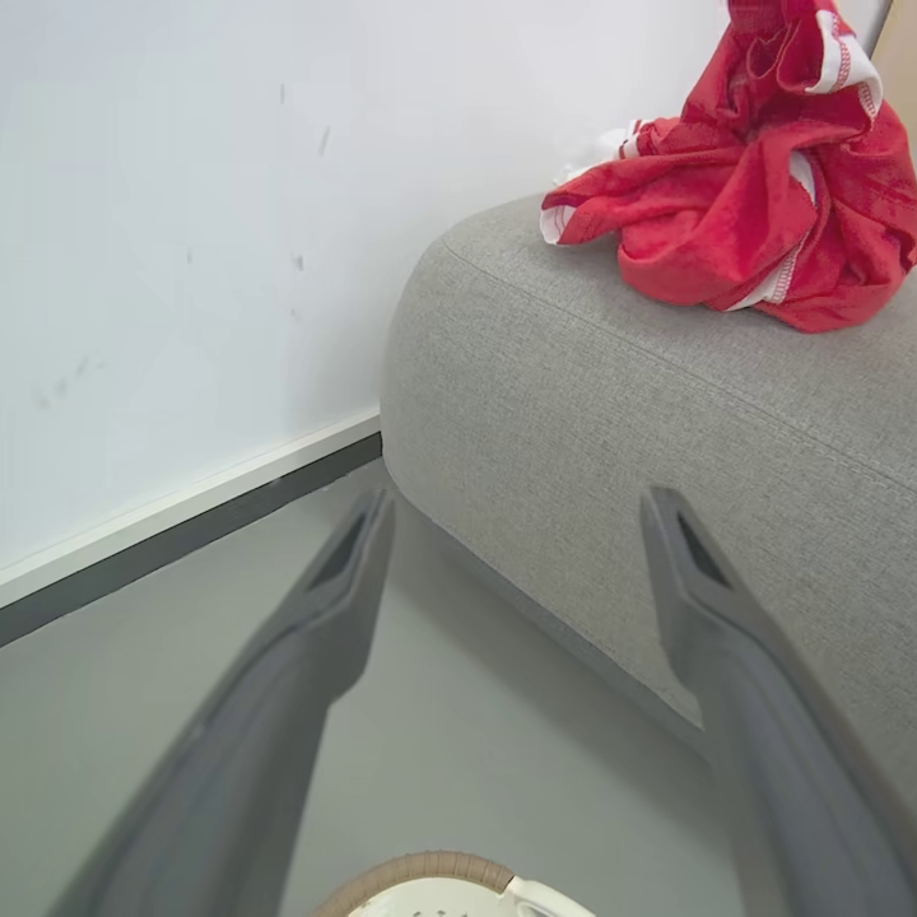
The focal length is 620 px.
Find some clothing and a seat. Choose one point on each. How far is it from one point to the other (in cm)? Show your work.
Clothing: at (755, 204), depth ≈ 32.6 cm
Seat: at (843, 510), depth ≈ 31.5 cm
Offset in the image plane ≈ 16.7 cm
Depth offset = 32.6 − 31.5 = 1.1 cm
Straight-line distance = √(offset in the image plane² + depth offset²) = √(16.7² + 1.1²) = 16.7 cm
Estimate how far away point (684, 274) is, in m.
0.34
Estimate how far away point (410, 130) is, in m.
0.54
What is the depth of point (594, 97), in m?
0.70
